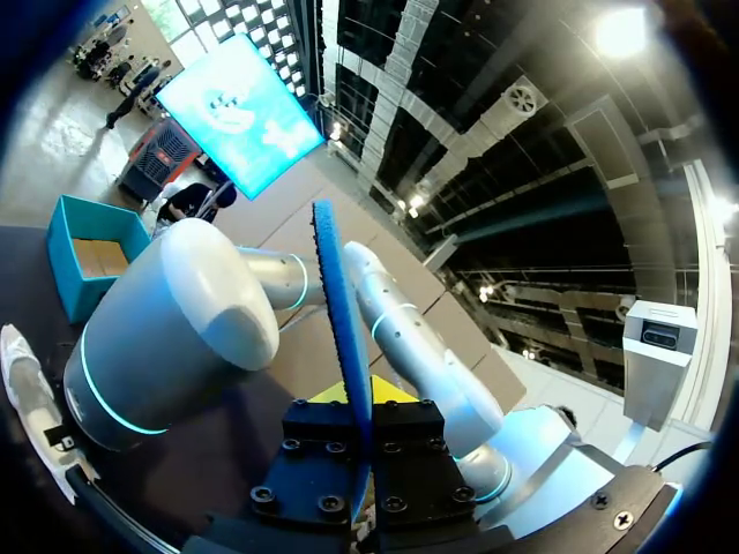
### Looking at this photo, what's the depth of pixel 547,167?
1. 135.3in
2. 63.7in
1

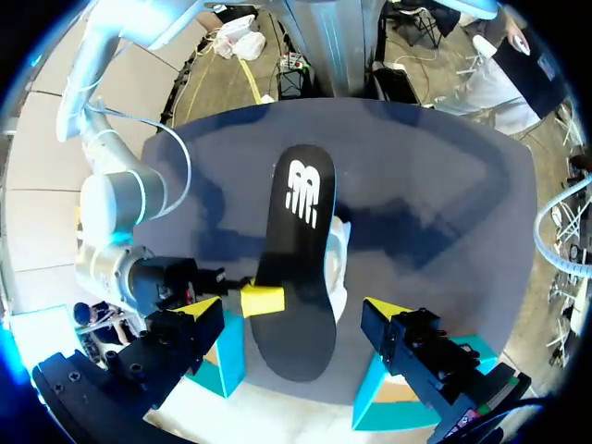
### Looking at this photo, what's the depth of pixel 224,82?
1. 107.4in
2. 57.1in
2

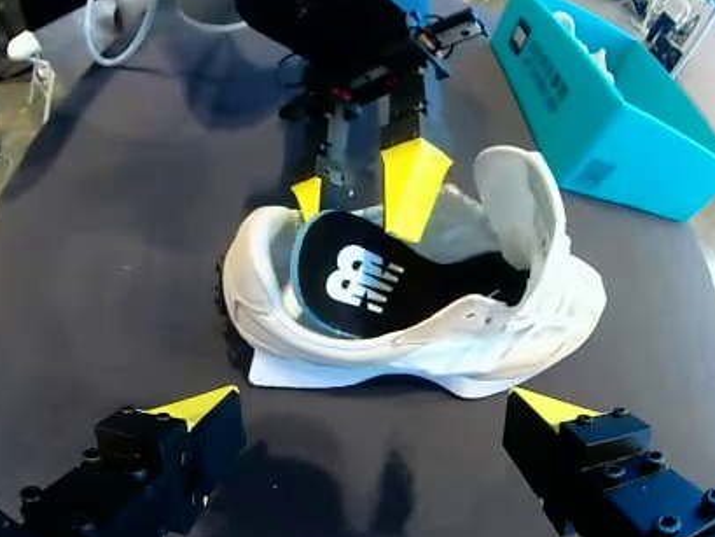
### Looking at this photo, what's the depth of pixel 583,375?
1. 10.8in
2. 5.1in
1

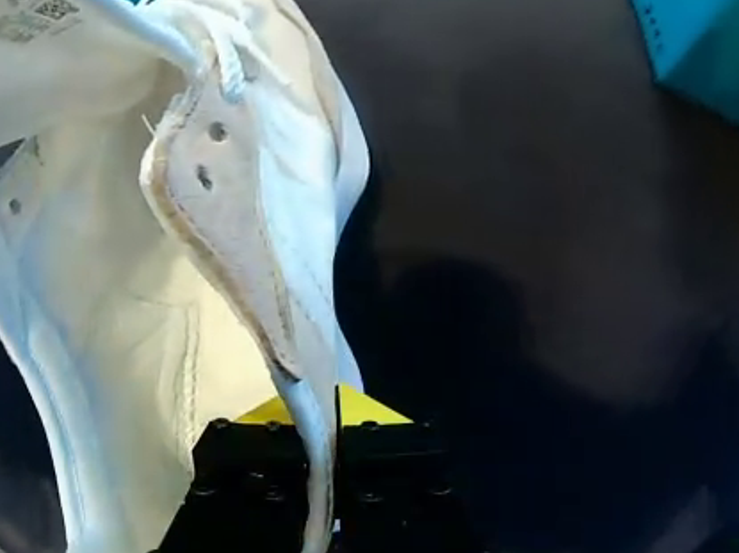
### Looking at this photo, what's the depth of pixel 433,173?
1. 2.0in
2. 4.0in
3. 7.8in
3

